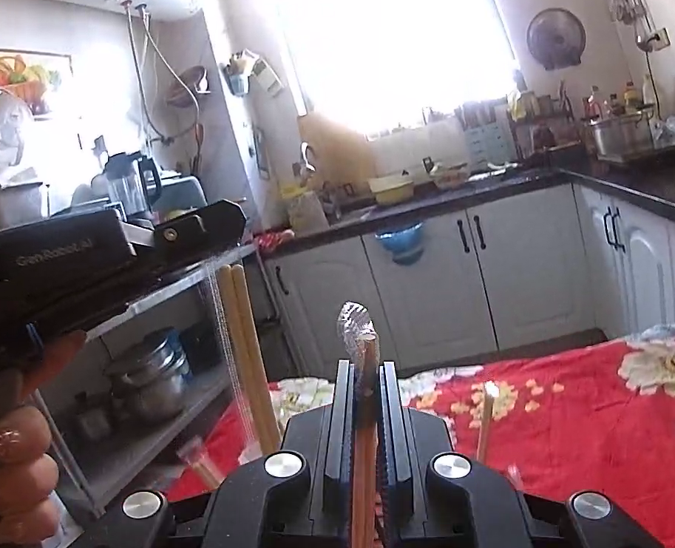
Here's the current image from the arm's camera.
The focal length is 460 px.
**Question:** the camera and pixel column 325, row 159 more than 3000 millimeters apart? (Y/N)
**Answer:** N.

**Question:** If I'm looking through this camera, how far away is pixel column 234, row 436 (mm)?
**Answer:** 674 millimeters or so.

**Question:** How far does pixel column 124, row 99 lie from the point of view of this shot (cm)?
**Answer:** 174.2 centimeters from the camera.

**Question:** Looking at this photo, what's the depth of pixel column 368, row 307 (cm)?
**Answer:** I'd say 182.8 centimeters.

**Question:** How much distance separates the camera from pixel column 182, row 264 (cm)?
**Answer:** 18.3 centimeters from the camera.

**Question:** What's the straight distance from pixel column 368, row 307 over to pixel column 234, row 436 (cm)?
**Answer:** Around 119.6 centimeters.

